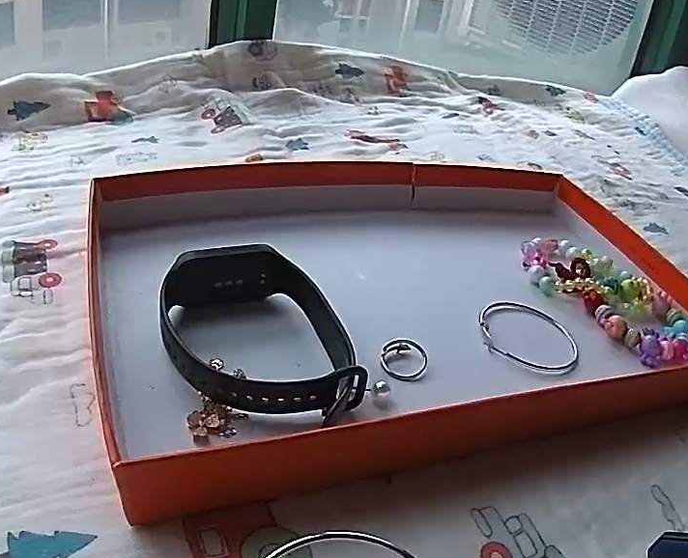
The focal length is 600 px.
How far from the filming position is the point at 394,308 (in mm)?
269

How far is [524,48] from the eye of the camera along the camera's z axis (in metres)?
0.686

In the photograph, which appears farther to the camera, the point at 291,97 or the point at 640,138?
the point at 640,138

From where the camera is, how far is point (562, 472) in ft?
0.659

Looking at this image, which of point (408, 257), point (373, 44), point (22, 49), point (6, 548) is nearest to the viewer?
point (6, 548)

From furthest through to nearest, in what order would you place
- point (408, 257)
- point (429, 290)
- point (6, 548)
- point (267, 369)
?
point (408, 257), point (429, 290), point (267, 369), point (6, 548)

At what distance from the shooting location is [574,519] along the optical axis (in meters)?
0.183

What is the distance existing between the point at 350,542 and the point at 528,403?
76mm

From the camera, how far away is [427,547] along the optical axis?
16.7cm

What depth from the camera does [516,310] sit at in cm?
28.5

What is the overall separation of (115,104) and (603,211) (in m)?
0.366

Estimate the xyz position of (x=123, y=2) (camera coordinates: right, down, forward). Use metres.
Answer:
(-0.181, -0.249, 0.448)

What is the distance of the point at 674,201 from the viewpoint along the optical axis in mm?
503

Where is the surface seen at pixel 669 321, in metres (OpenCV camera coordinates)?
(0.182, 0.015, 0.299)

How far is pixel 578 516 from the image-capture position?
0.184 meters

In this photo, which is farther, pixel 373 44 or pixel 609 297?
pixel 373 44

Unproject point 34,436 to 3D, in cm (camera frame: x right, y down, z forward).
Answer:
(-10.8, 5.0, 18.2)

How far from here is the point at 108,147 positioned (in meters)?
0.387

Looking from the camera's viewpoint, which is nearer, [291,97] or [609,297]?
[609,297]

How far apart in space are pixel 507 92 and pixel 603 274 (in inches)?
15.45

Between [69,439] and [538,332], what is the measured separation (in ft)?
0.687

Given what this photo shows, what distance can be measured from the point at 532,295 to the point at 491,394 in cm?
8.9

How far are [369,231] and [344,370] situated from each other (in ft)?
0.475
